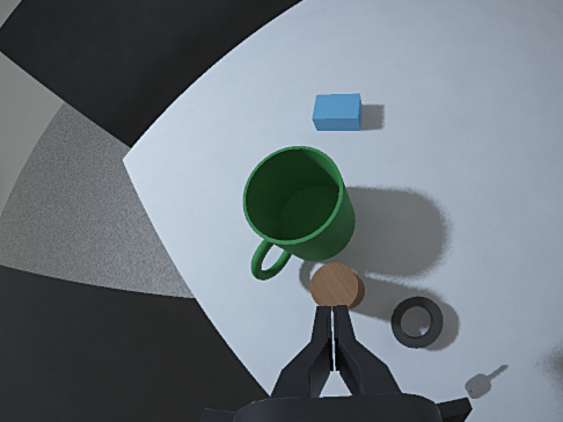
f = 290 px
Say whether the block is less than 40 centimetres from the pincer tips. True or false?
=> True.
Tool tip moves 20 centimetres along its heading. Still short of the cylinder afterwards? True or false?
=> False.
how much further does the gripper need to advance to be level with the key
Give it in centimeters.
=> 5.0 centimetres.
